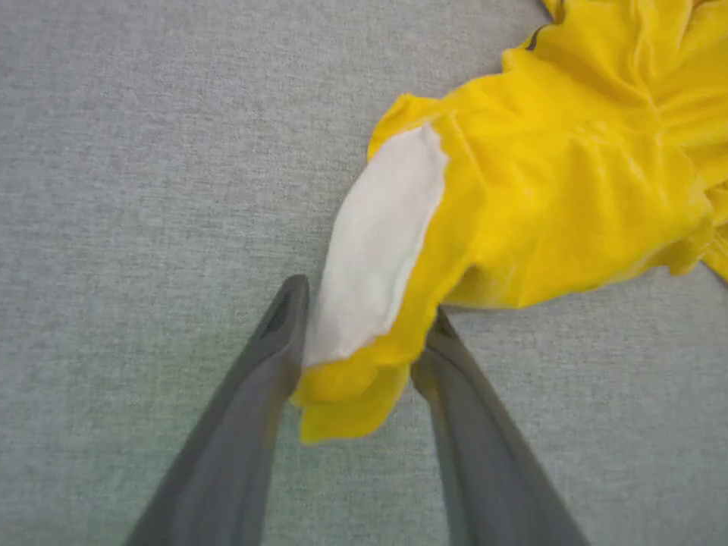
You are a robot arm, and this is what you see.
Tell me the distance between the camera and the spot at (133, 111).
120 millimeters

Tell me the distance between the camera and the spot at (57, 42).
121 millimeters

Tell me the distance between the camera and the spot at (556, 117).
120 millimeters

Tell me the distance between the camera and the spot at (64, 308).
102 millimeters

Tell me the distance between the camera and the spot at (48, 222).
106 millimeters

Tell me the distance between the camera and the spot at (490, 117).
117 millimeters

